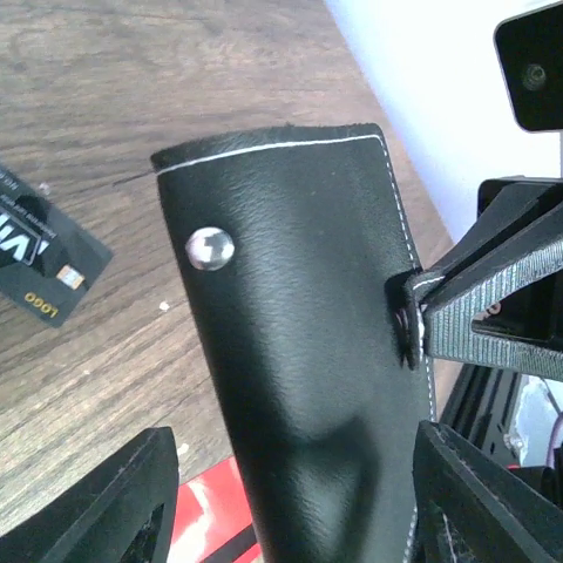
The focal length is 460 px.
The vertical direction in the image that takes the gripper toward the metal stud is up.
The gripper backs away from the metal stud by moving to the right.
The correct sideways move for the gripper to line up with the dark grey card is to the left.
the depth move for the dark grey card to reach the metal stud, relative to the camera, is closer
